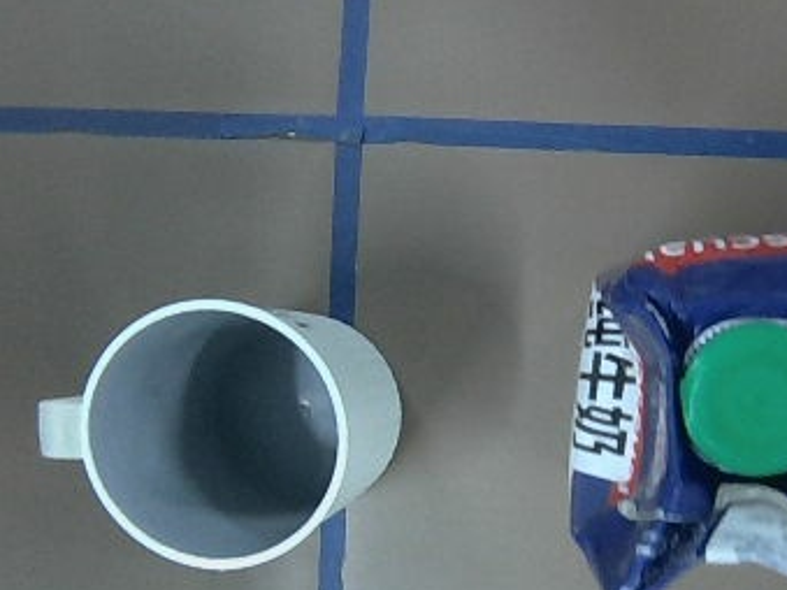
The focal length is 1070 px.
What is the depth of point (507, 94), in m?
0.399
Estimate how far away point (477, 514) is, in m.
0.419
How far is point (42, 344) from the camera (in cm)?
42.5
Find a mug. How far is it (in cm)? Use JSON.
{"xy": [230, 421], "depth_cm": 42.0}
